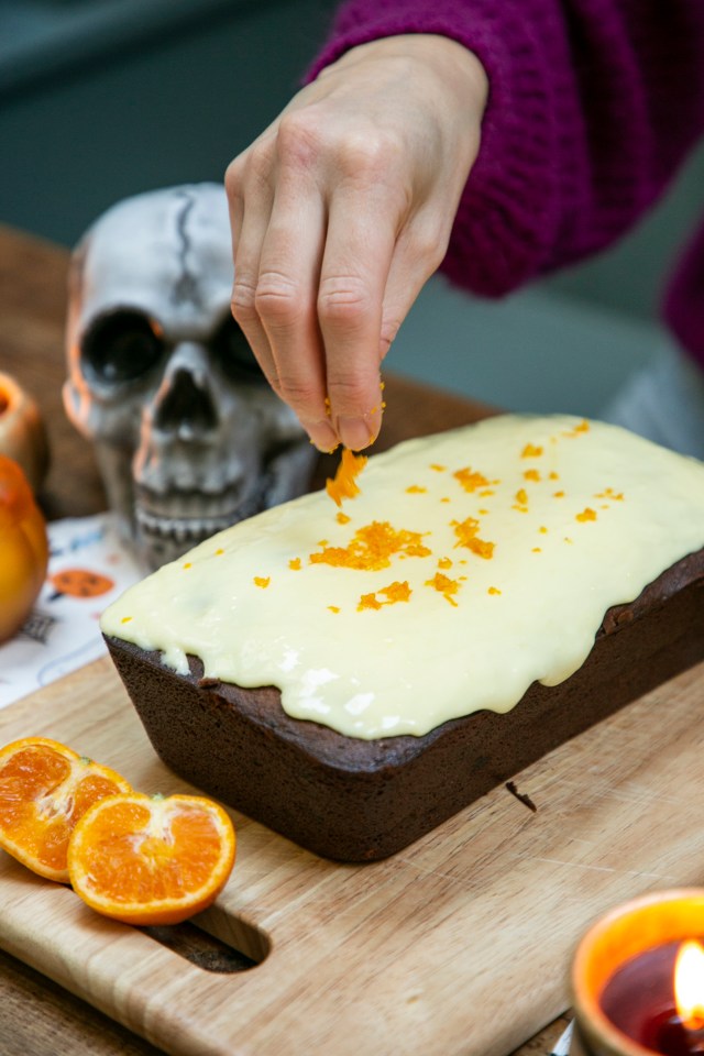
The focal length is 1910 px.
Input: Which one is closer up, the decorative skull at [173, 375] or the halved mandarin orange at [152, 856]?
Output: The halved mandarin orange, it seems.
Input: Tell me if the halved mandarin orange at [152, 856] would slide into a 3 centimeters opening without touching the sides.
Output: No
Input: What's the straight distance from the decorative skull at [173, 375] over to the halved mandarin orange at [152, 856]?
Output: Just about 10.6 inches.
